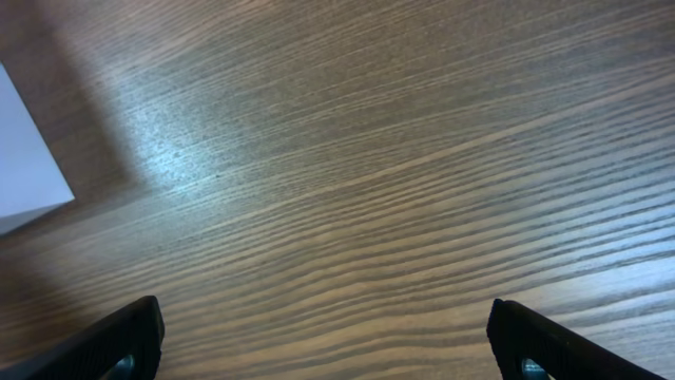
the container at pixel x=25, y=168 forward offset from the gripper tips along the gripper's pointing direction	15.2 centimetres.
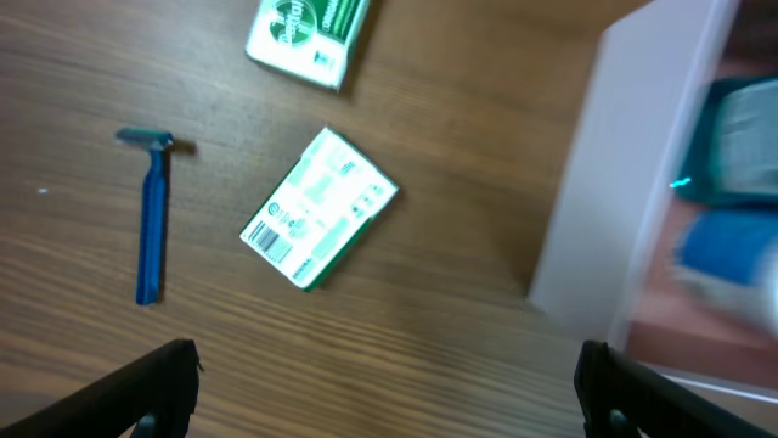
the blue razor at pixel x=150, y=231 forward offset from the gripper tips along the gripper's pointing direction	15.1 centimetres.
